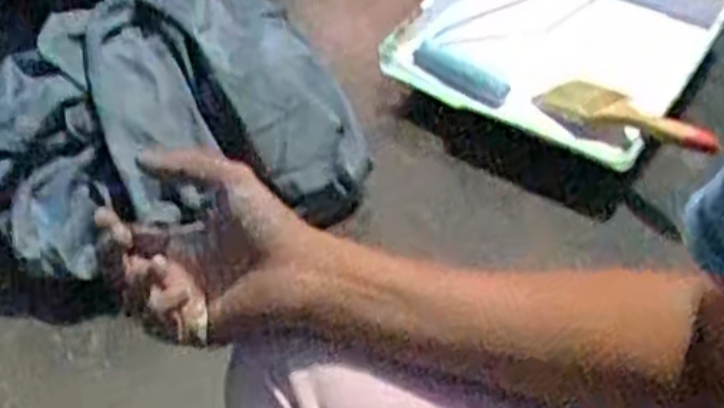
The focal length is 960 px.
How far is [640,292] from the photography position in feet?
1.715

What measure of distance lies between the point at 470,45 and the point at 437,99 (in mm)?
99

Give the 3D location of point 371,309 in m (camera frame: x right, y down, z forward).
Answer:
(0.005, 0.056, 0.513)

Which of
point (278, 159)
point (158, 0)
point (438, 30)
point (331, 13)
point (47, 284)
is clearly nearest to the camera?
point (47, 284)

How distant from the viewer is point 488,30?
3.652 feet

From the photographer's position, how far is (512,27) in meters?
1.128

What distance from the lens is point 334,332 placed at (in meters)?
0.510

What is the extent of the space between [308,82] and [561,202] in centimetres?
27.5

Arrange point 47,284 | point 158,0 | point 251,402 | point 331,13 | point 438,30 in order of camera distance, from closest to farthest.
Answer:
point 251,402 < point 47,284 < point 158,0 < point 438,30 < point 331,13

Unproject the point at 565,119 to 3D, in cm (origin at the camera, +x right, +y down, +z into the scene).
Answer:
(20.8, -8.7, 99.4)

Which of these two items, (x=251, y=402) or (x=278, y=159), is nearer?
(x=251, y=402)

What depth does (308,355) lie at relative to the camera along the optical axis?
51.3 cm

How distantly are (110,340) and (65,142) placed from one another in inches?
7.62

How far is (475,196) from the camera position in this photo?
37.78 inches

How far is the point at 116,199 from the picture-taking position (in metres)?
0.845

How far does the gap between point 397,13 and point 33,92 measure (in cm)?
73.2

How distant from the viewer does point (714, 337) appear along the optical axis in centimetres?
50.7

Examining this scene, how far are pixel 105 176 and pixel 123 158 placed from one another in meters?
0.023

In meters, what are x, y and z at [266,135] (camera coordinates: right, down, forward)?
(-0.087, -0.063, 0.873)

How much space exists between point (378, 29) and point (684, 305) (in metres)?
0.966

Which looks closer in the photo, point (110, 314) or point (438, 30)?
point (110, 314)

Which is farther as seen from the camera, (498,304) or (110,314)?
(110,314)

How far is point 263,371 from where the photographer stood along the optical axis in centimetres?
51.9
